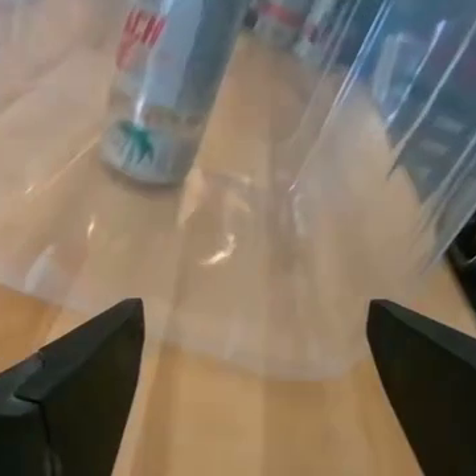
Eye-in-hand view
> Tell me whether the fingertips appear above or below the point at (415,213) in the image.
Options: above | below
below
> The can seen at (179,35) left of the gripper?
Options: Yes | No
Yes
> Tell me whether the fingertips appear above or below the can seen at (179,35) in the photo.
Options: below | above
below
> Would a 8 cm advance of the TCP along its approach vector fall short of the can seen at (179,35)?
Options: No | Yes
Yes
